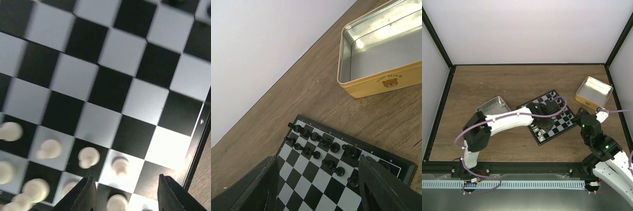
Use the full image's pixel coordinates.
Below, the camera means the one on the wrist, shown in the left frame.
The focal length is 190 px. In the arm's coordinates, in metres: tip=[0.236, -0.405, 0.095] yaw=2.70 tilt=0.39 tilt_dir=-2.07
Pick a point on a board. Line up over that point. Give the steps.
Board: pixel (109, 87)
Going straight down, the gripper lands at: (125, 154)
Offset right in the picture ≈ -0.013 m
Offset up in the picture ≈ 0.057 m
Picture right, in the arm's axes = (cos(yaw), sin(yaw)) = (cos(2.70), sin(2.70)) = (-0.904, 0.427)
Picture up, in the arm's axes = (-sin(yaw), cos(yaw)) = (-0.427, -0.904)
Move = offset right · picture right + offset up · picture up = -0.013 · (-0.904, 0.427) + 0.057 · (-0.427, -0.904) = (-0.013, -0.057) m
Goal = tip + move = (0.236, -0.405) + (-0.013, -0.057) = (0.223, -0.462) m
Length of the move = √((-0.013)² + (-0.057)²) = 0.058 m
Lined up already (within 0.02 m)? 0.058 ≥ 0.02, so no
